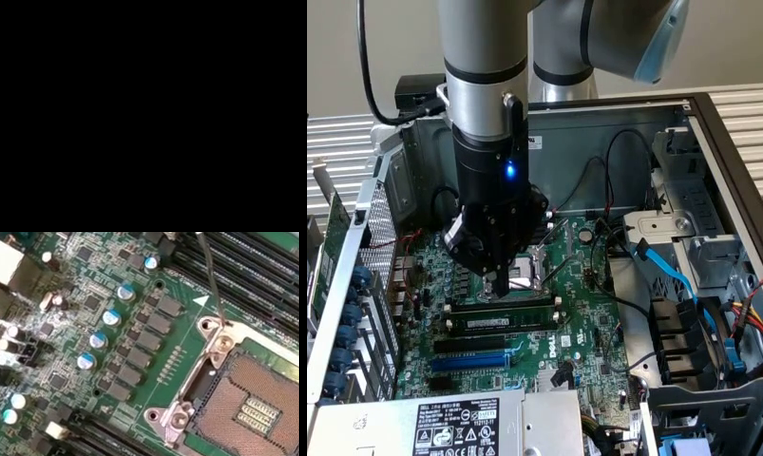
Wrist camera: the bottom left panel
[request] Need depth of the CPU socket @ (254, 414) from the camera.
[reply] 20.2 cm
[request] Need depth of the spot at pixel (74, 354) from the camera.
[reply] 21.0 cm
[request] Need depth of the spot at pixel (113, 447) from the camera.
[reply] 20.2 cm
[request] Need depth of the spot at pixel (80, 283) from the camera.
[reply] 21.4 cm
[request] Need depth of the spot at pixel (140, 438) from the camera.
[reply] 20.4 cm
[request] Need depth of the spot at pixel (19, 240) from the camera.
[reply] 21.3 cm
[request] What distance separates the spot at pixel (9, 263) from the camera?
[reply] 18.5 cm
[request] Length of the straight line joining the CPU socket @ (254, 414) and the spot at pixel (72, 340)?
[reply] 10.5 cm
